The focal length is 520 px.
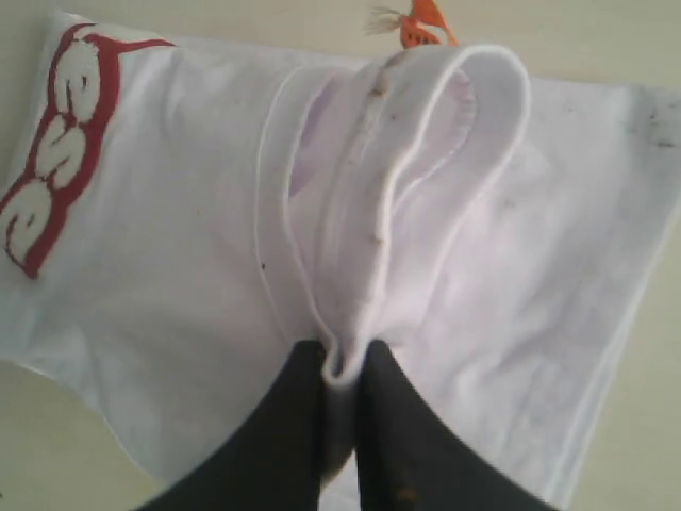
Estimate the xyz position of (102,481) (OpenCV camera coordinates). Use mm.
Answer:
(-135, 141, 303)

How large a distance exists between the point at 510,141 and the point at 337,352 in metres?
0.159

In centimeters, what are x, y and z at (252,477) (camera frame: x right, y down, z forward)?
(-1.1, 3.1, 6.7)

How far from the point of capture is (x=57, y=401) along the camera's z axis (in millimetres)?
320

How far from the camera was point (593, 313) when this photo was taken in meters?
0.220

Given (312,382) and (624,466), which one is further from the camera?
(624,466)

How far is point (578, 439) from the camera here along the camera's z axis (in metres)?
0.217

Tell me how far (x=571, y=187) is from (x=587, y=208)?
0.011 metres

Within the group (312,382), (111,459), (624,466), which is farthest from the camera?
(111,459)

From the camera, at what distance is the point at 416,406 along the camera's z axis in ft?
0.290

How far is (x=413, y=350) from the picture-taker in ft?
0.771

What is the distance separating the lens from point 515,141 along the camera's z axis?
23.1 centimetres

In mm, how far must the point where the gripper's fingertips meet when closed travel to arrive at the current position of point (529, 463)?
141

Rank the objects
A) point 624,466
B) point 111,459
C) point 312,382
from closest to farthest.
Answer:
1. point 312,382
2. point 624,466
3. point 111,459

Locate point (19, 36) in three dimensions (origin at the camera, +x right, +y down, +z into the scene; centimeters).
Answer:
(-21.7, -13.5, 36.0)

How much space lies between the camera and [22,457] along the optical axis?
326 millimetres

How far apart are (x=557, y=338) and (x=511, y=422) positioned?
4.0 centimetres

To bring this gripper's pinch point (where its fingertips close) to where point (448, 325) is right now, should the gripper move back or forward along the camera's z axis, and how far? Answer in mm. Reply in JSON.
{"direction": "forward", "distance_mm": 114}

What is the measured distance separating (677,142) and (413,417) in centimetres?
19.7

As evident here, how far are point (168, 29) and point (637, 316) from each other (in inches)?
11.73

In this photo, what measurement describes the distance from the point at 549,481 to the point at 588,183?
0.126 metres

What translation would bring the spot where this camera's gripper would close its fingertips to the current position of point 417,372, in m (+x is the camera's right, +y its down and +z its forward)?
(0.035, 0.029, 0.113)

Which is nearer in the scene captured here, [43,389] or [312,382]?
[312,382]

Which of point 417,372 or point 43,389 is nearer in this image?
point 417,372

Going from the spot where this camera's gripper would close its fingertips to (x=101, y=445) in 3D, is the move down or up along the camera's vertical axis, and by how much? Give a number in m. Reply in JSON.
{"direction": "down", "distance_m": 0.090}

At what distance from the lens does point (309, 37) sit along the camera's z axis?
0.945 ft

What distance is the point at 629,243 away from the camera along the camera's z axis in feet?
0.721
